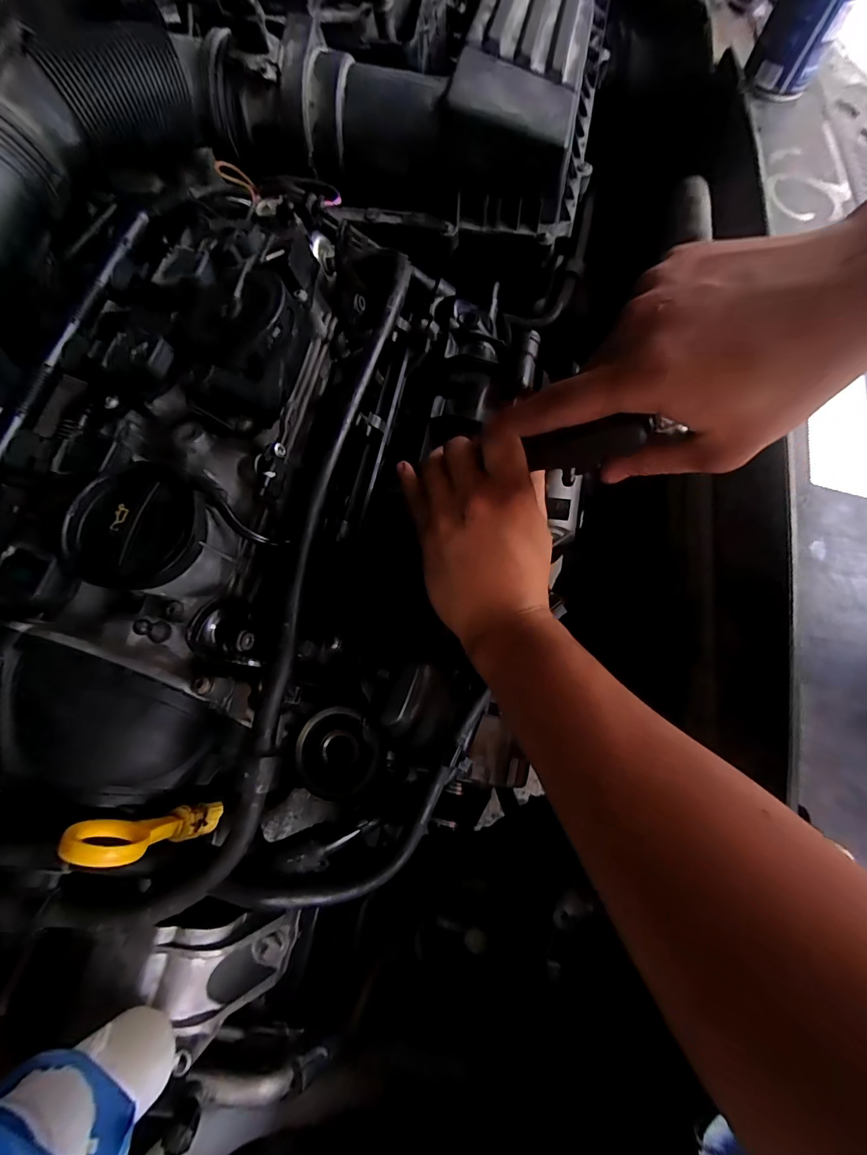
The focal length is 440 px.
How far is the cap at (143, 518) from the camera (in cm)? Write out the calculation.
Opposite edges: (61, 528), (207, 528)
Actual size ≈ 9.2 cm
Apparent size = 207 - 61 = 146 px
Depth = focal length × actual size / apparent size = 440 × 9.2 / 146 = 27.7 cm
